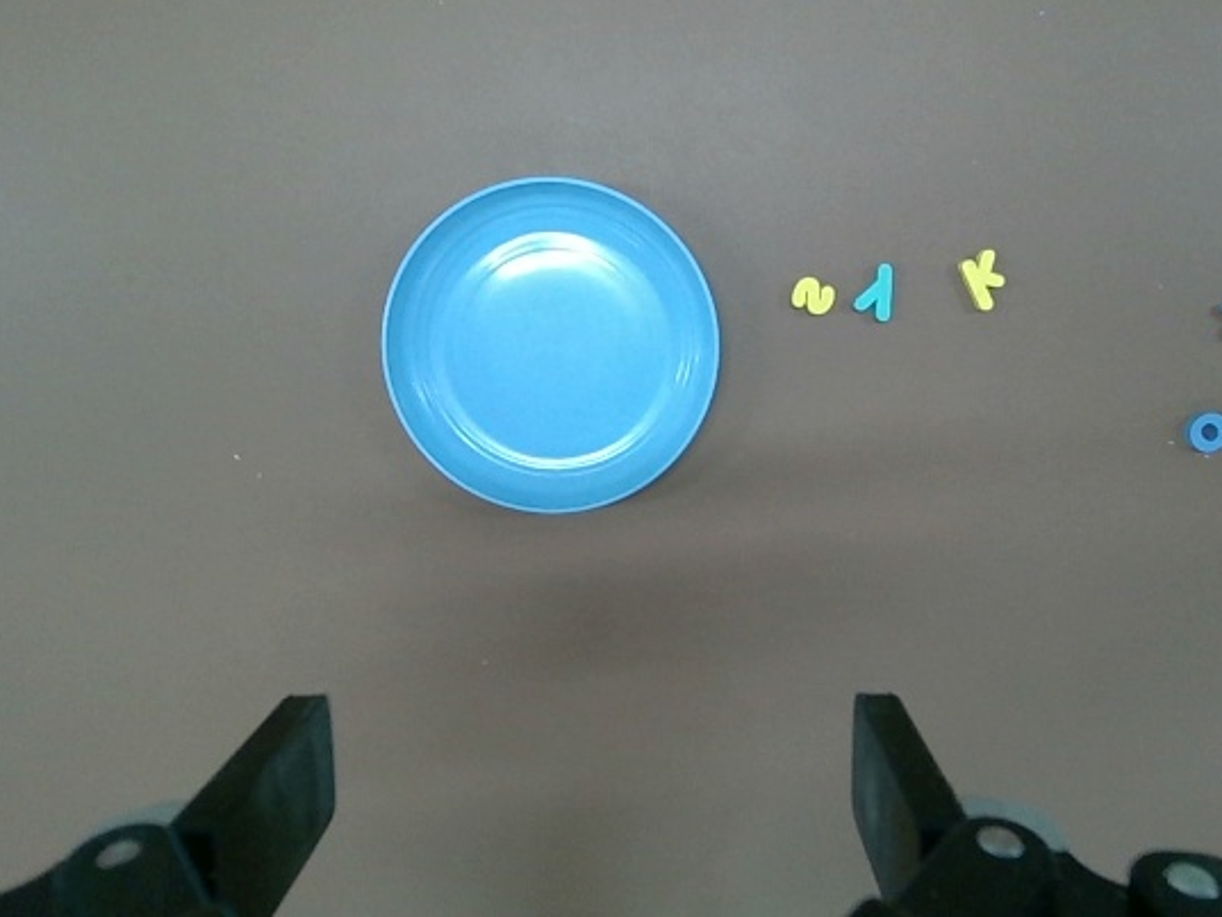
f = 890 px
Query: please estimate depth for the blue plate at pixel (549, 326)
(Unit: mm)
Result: 533
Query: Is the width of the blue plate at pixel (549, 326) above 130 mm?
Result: yes
